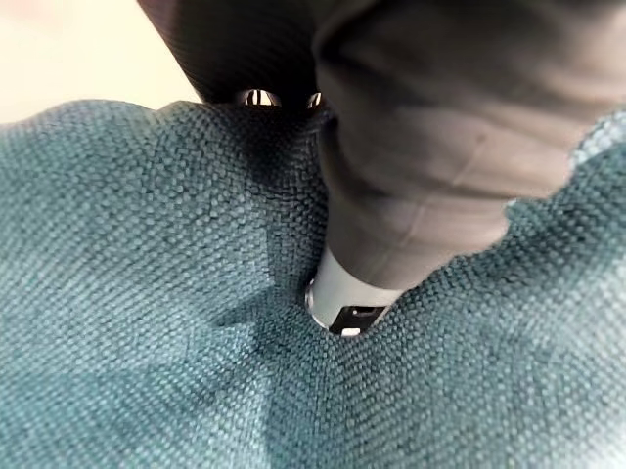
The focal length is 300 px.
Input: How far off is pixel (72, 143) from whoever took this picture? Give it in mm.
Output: roughly 71 mm
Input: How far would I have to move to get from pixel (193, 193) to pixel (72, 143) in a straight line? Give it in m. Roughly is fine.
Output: roughly 0.03 m
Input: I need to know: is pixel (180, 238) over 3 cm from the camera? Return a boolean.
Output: true
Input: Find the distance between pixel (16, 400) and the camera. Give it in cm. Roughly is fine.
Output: roughly 8 cm
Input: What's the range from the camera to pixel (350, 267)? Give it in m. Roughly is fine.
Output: roughly 0.07 m
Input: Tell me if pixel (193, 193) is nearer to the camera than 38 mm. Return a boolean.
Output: false
